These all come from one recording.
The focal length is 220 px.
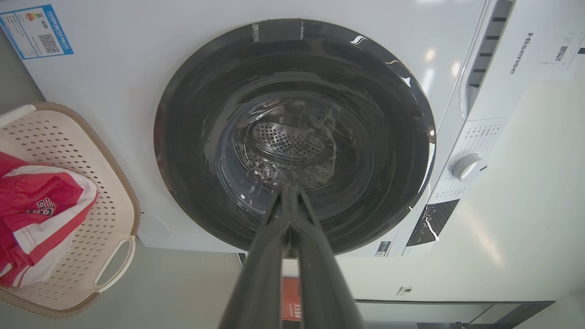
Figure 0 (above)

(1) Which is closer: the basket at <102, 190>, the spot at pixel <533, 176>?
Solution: basket at <102, 190>
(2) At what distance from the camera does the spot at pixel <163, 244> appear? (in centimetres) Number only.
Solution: 62.3
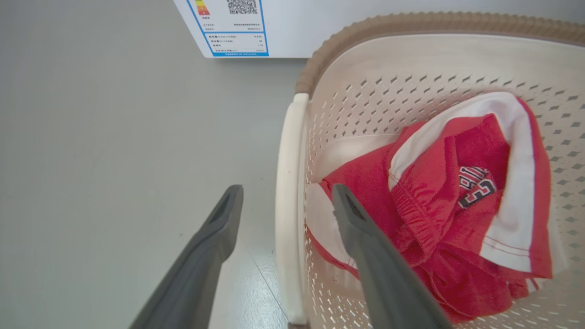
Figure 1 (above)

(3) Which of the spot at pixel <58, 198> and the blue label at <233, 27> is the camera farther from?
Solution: spot at pixel <58, 198>
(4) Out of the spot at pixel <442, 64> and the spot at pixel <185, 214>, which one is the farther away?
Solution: spot at pixel <185, 214>
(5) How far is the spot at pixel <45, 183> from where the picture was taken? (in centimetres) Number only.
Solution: 29.8
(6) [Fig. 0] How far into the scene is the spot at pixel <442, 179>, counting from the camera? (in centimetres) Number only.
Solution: 44.3
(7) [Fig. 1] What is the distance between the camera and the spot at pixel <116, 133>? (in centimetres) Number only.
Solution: 31.1
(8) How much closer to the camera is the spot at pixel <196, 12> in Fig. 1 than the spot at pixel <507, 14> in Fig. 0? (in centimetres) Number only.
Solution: 6.7
